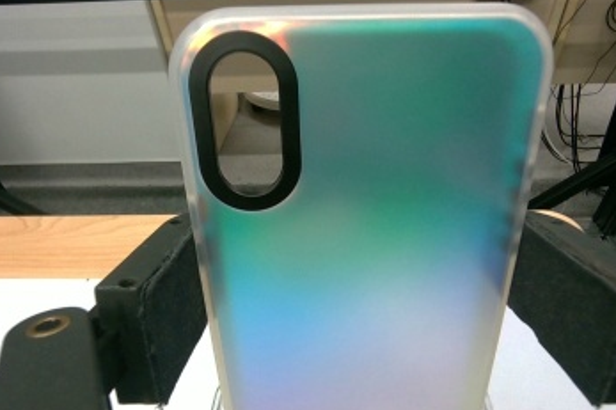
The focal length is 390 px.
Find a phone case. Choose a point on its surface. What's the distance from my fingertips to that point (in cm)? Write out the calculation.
Where the fingertips would meet: at (358, 229), depth ≈ 11.2 cm
Phone case: at (370, 226), depth ≈ 7.6 cm
Ahead = object depth − fingertip depth = 7.6 − 11.2 = -3.6 cm
Right of the fingertips ≈ -0.1 cm
Down from the fingertips ≈ -0.3 cm
Total distance = √(ahead² + right² + down²) = √((-3.6)² + (-0.1)² + (-0.3)²) = 3.6 cm
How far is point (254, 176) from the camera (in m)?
1.490
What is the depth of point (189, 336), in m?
0.078
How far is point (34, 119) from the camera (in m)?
1.350
